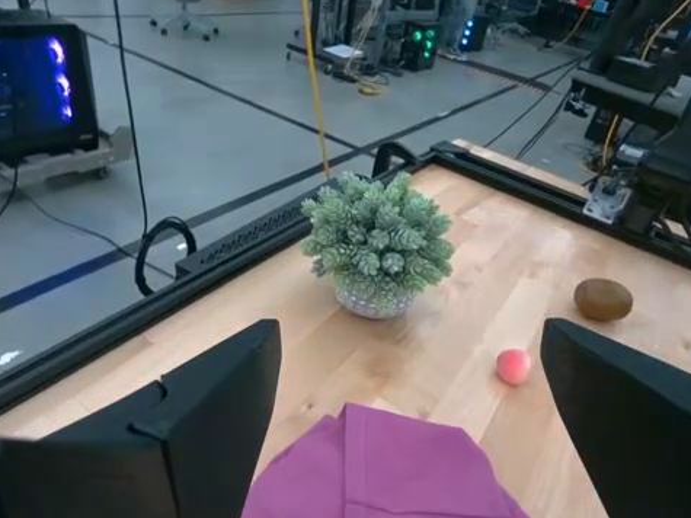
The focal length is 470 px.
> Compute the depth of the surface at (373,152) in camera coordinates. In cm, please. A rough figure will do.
Approximately 298 cm.
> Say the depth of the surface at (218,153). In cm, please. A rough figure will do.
Approximately 263 cm.
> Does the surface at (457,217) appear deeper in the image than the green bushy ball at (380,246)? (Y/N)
Y.
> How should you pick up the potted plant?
Gently, by its pot.
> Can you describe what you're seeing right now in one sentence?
My dark gripper fingers are over a light wooden table holding a potted green plant, a purple cloth, a small pinkish-red object and a brown oval object, with a lab-like room behind it.
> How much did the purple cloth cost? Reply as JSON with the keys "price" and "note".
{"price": null, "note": "I can't tell the price from the image."}
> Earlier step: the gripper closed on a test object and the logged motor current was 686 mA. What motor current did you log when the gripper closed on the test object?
686 mA
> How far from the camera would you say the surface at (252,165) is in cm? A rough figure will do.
Approximately 258 cm.
